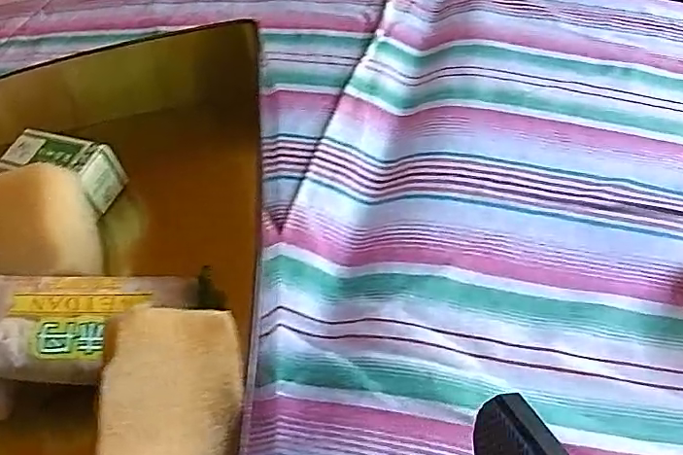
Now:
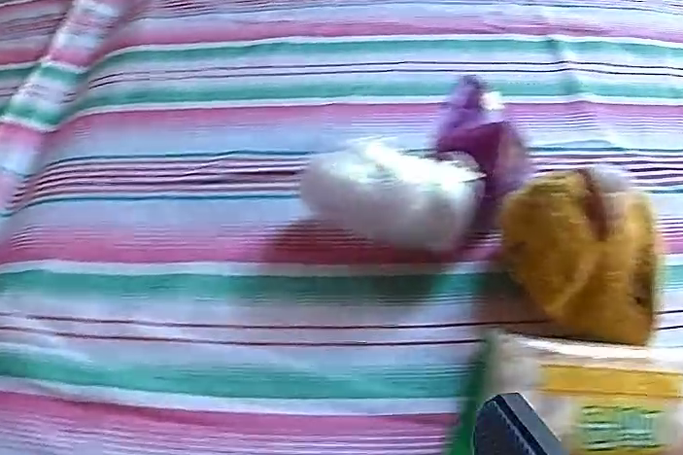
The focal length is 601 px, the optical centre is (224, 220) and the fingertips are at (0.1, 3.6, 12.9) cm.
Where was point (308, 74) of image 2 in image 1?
[661, 108]
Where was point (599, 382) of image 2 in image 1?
out of view
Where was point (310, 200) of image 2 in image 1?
out of view
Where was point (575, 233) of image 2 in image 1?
out of view
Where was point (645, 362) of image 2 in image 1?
out of view
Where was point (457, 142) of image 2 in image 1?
out of view
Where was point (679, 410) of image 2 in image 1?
out of view
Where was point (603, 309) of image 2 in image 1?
out of view
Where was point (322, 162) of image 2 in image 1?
out of view
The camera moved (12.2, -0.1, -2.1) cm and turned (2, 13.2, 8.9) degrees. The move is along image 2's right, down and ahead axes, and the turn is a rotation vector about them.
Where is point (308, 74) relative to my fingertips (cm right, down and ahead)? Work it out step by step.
In image 1: (661, 108)
Lens distortion: too large to triangulate
Depth: about 34.2 cm
Right of the camera: about 4.9 cm
Down from the camera: about -8.5 cm
From the fingertips = (right, down, depth) - fingertips = (4.9, -8.5, 34.2) - (0.1, 3.6, 12.9) = (4.8, -12.1, 21.3) cm
Is that point where the fingertips would close? no
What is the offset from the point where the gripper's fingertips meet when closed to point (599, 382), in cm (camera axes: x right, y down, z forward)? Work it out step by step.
In image 1: out of view, so can't triangulate
Depth: about 17.0 cm
Right of the camera: about 12.8 cm
Down from the camera: about 5.5 cm
From the fingertips = (right, down, depth) - fingertips = (12.8, 5.5, 17.0) - (0.1, 3.6, 12.9) = (12.7, 1.9, 4.1) cm
Is that point where the fingertips would close? no
